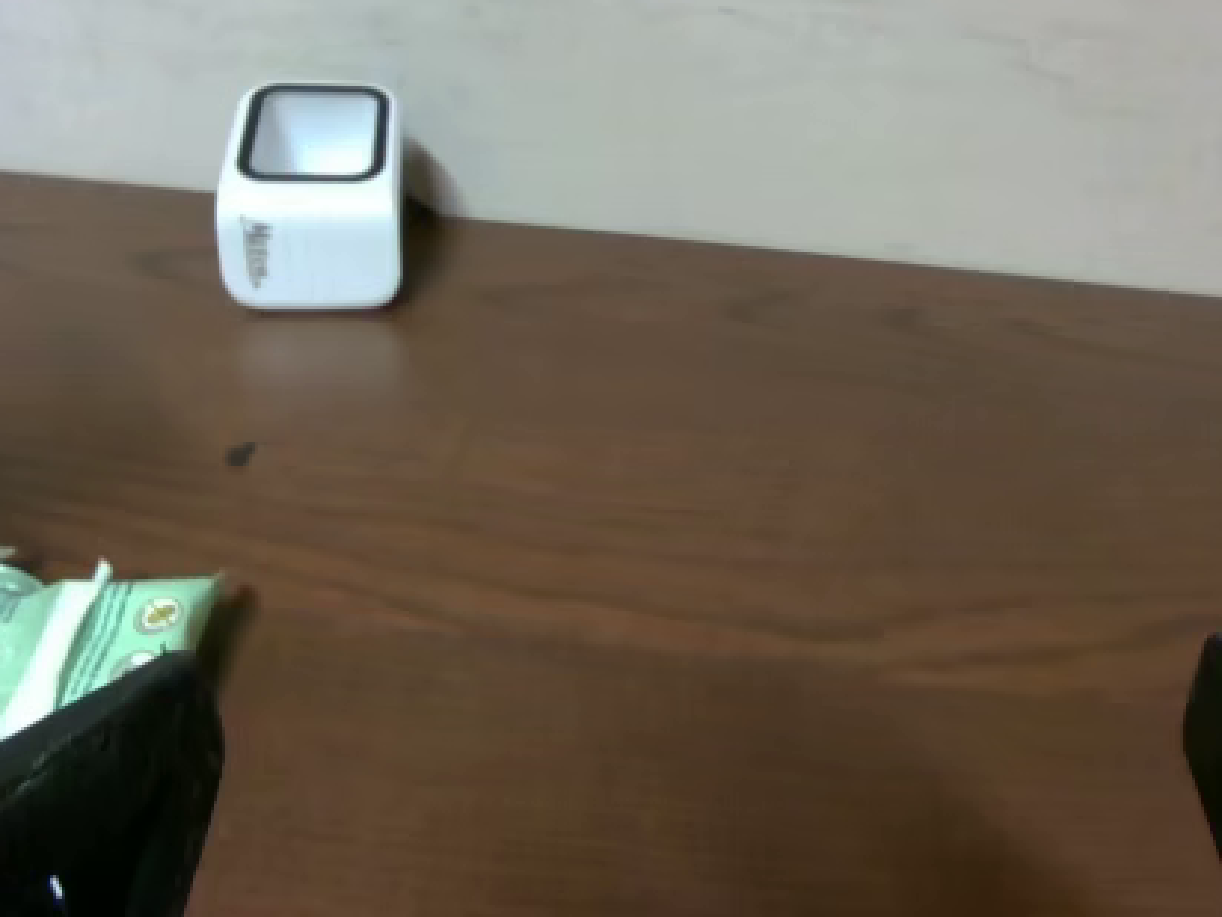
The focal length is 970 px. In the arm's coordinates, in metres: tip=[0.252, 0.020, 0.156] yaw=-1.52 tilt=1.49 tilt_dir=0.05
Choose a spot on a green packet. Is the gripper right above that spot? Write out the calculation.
Green packet: pixel (31, 639)
Going straight down, the gripper lands: below the picture
Gap right in the picture ≈ -0.178 m
Gap up in the picture ≈ 0.131 m
Picture right, in the arm's axes = (cos(yaw), sin(yaw)) = (cos(-1.52), sin(-1.52)) = (0.051, -0.999)
Picture up, in the arm's axes = (-sin(yaw), cos(yaw)) = (0.999, 0.051)
Move = gap right × picture right + gap up × picture up = -0.178 × (0.051, -0.999) + 0.131 × (0.999, 0.051) = (0.122, 0.185) m
Target = tip + move = (0.252, 0.020) + (0.122, 0.185) = (0.374, 0.205) m
Length of the move = √(0.122² + 0.185²) = 0.222 m
Lined up (within 0.02 m)? 0.222 ≥ 0.02, so no
